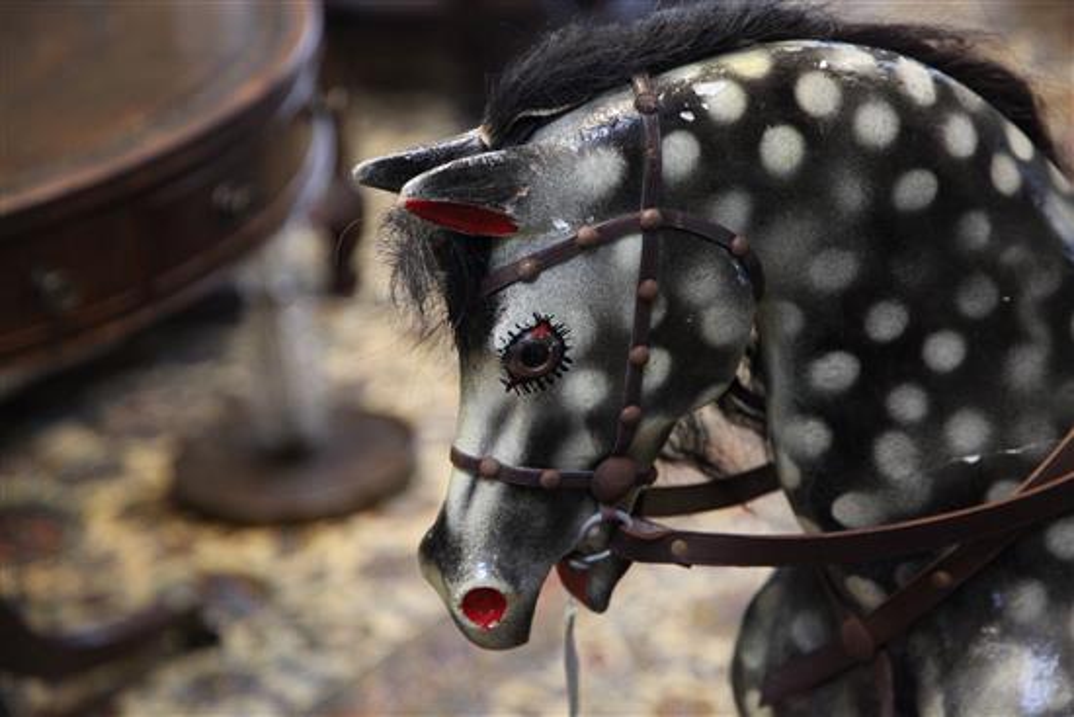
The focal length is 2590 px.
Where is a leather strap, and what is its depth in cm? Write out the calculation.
Pixel: (616, 233)
Edges: (485, 276), (741, 237)
Size in the image = sqrt((741 - 485)**2 + (276 - 237)**2) = 259 px
Physical size ~ 12.2 cm
Depth = focal length * physical size / size in the image = 2590 * 12.2 / 259 = 122.0 cm
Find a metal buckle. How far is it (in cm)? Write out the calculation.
Pixel: (590, 526)
Edges: (575, 569), (618, 508)
Size in the image = sqrt((618 - 575)**2 + (569 - 508)**2) = 75 px
Physical size ~ 3.7 cm
Depth = focal length * physical size / size in the image = 2590 * 3.7 / 75 = 127.8 cm
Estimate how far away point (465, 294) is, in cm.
124.2
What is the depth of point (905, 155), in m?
1.235
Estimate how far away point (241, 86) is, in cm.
186.2
